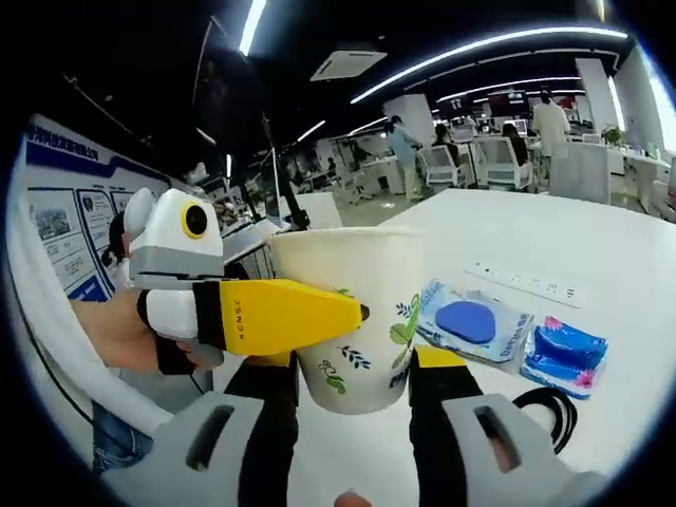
**How far back from the lens is point (444, 136)? Use meters.**
2.59

**Which object has the greater depth, point (452, 108) or point (438, 382)?**
point (452, 108)

**What's the as-the-crow-flies distance from point (452, 108) to point (438, 382)? Use meters.**
3.77

**How far does the camera sit from point (354, 268)? Use meters.**
0.07

**What distance separates point (324, 145) from the camera? Use meters.**
5.27

**Please tell me the depth of point (405, 184) as seen from the camera. Use meters.**
3.75

